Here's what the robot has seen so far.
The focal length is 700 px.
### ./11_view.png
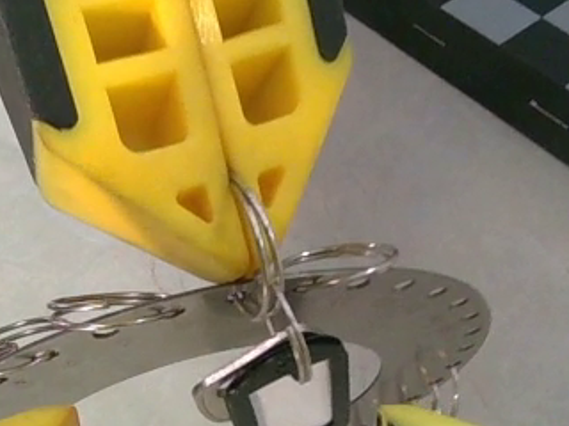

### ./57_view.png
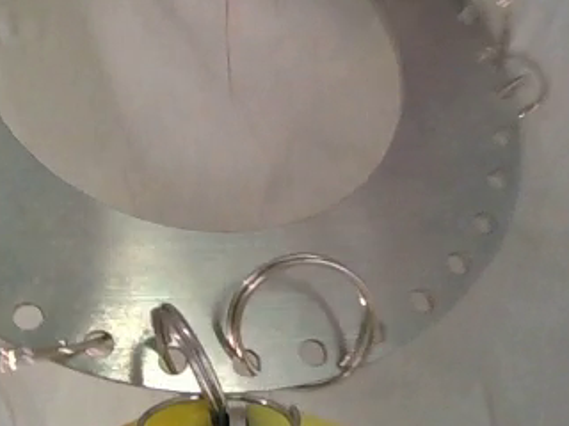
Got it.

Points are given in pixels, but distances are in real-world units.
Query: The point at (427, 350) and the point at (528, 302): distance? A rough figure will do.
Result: 1 inch
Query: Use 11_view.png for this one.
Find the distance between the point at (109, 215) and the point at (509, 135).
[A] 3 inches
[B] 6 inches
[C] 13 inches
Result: [C]
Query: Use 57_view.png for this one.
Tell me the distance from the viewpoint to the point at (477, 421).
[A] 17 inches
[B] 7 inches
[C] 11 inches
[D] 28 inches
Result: [B]
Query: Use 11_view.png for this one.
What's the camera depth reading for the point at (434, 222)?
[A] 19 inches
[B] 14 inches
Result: [B]
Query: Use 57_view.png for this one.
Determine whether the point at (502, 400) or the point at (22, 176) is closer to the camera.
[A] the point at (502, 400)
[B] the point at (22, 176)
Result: [B]
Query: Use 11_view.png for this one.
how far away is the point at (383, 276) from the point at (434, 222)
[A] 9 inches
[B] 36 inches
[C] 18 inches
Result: [A]
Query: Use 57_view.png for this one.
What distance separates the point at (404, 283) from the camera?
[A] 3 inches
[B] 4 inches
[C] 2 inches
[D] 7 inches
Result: [D]
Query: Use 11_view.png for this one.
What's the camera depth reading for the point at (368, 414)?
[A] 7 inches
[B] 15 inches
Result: [A]
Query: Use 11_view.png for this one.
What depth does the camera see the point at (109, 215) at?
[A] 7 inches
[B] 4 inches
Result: [B]
